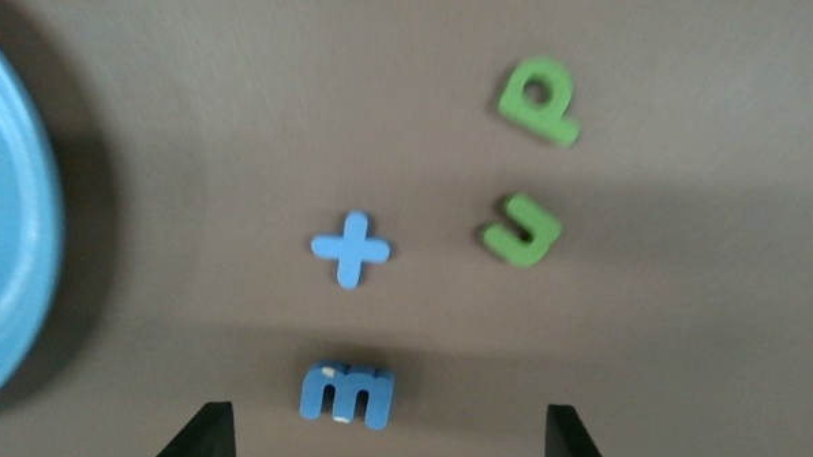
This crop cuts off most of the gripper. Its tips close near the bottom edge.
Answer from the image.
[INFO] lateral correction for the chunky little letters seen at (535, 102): Right
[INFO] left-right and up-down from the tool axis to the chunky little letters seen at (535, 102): Right: 53 millimetres, up: 109 millimetres
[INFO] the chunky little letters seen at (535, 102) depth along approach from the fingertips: 47 millimetres
